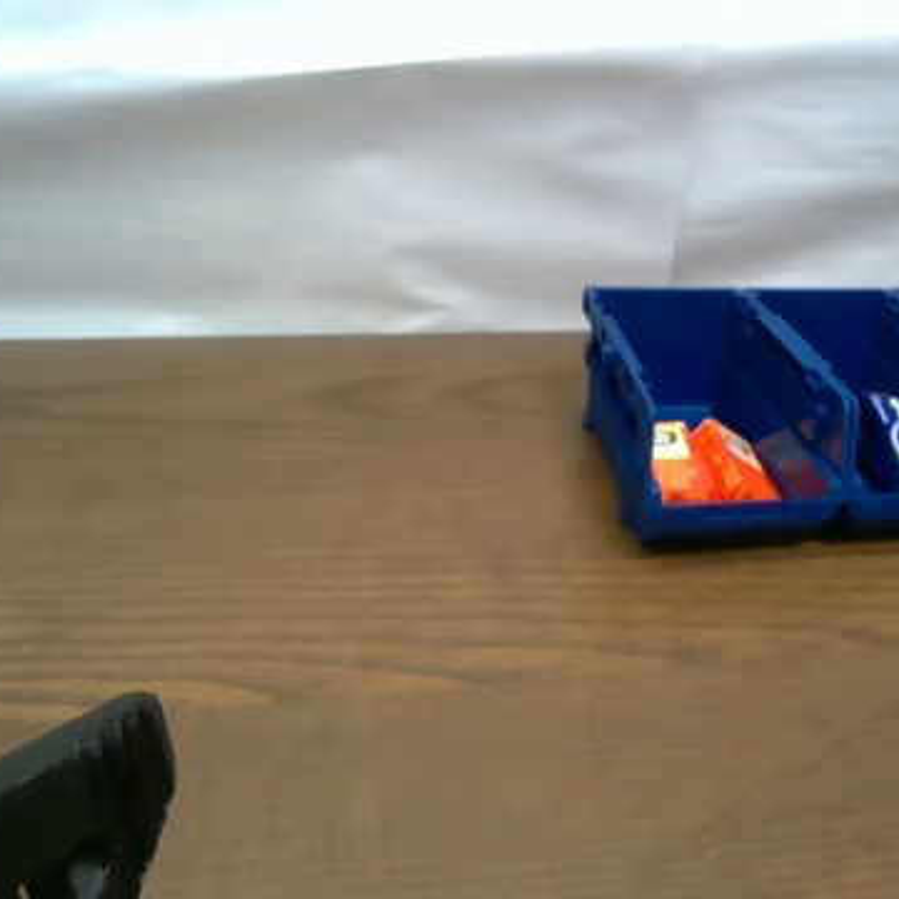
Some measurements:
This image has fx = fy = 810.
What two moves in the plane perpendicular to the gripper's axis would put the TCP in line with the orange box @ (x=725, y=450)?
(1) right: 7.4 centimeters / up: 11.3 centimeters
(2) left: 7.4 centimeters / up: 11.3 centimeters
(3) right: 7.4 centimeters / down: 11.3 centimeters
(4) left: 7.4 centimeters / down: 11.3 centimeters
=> 3
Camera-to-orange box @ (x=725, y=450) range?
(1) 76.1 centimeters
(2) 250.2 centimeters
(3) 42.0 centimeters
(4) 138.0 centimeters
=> 3
